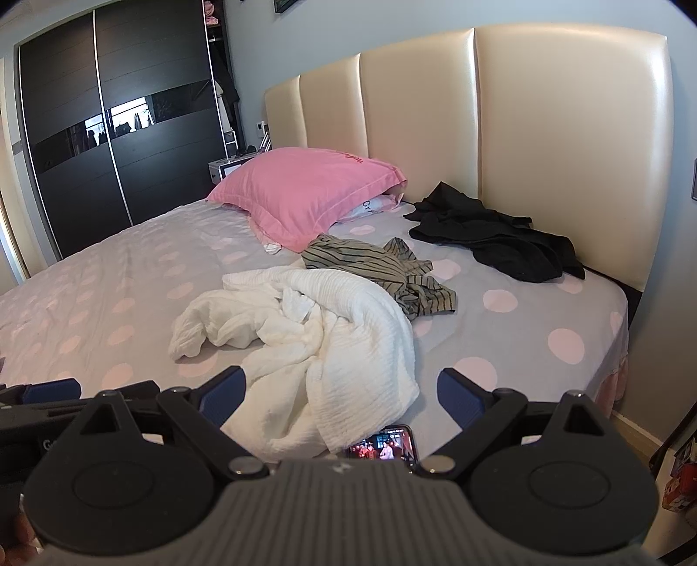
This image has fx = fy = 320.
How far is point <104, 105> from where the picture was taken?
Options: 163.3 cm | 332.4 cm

163.3 cm

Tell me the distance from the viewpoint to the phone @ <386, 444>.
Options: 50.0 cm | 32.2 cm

32.2 cm

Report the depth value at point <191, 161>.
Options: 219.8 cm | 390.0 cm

219.8 cm

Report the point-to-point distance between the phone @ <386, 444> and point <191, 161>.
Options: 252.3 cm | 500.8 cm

252.3 cm

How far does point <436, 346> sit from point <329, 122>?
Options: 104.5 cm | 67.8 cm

104.5 cm

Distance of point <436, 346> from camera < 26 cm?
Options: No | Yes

No

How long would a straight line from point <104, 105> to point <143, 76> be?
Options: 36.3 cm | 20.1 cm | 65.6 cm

36.3 cm

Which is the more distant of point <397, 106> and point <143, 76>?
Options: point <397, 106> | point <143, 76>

point <143, 76>

